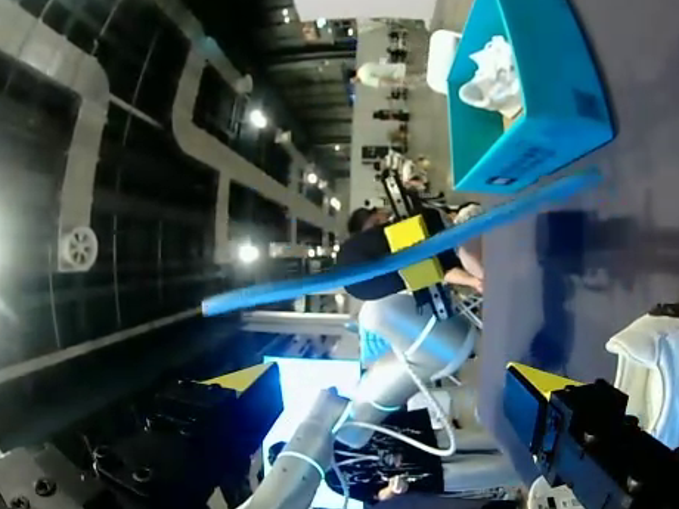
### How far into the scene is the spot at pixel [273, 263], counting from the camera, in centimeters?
753.3 cm

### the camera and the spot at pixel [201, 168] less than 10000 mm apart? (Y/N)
Y

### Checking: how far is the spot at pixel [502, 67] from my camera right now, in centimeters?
40.4 cm

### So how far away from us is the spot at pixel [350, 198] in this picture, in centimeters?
733.3 cm

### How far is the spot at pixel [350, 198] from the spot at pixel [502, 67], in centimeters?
700.2 cm

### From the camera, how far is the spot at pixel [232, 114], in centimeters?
617.9 cm

